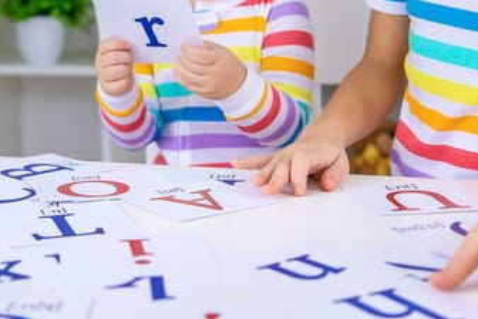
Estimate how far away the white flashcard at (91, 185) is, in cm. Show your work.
Edge pixels: (26, 182), (139, 177)
True span ≈ 10.2 cm
Span in pixels = √((139 - 26)² + (182 - 177)²) = 113 px
Focal length ≈ 900 px
Distance from the camera = focal length · true span / span in pixels = 900 · 10.2 / 113 = 81.2 cm
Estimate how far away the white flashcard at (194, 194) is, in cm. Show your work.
Edge pixels: (131, 193), (282, 199)
True span ≈ 12.6 cm
Span in pixels = √((282 - 131)² + (199 - 193)²) = 151 px
Distance from the camera = focal length · true span / span in pixels = 900 · 12.6 / 151 = 75.1 cm
